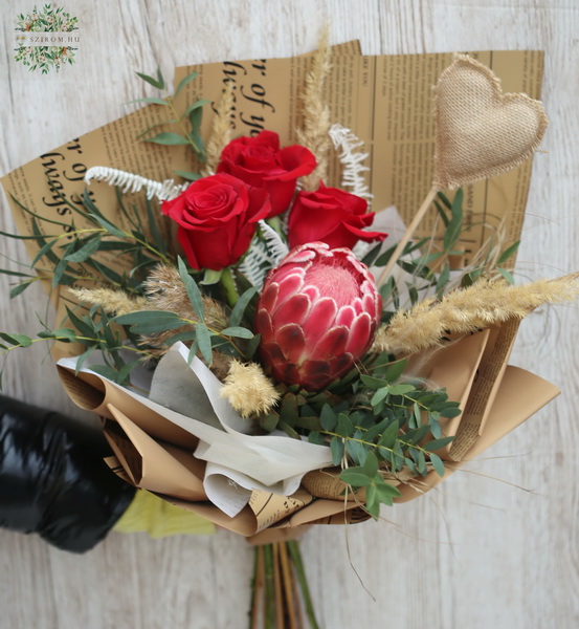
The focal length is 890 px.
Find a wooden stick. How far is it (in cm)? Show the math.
Location: (407, 235)
Opposite edges: (378, 286), (436, 186)
Apparent size = √((436 − 378)² + (286 − 186)²) = 116 px
Physical size ≈ 7.9 cm
Distance = focal length × physical size ÷ apparent size = 890 × 7.9 ÷ 116 = 60.6 cm
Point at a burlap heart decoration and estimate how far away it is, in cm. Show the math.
Location: (481, 125)
Opposite edges: (476, 61), (483, 178)
Apparent size = √((483 − 476)² + (178 − 61)²) = 117 px
Physical size ≈ 7.7 cm
Distance = focal length × physical size ÷ apparent size = 890 × 7.7 ÷ 117 = 58.6 cm
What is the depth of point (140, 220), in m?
0.655
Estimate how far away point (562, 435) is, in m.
0.767
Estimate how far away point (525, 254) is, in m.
0.732
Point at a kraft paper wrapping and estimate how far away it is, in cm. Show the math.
Location: (318, 485)
Opposite edges: (117, 473), (557, 393)
Apparent size = √((557 − 117)² + (473 − 393)²) = 447 px
Physical size ≈ 29.2 cm
Distance = focal length × physical size ÷ apparent size = 890 × 29.2 ÷ 447 = 58.1 cm
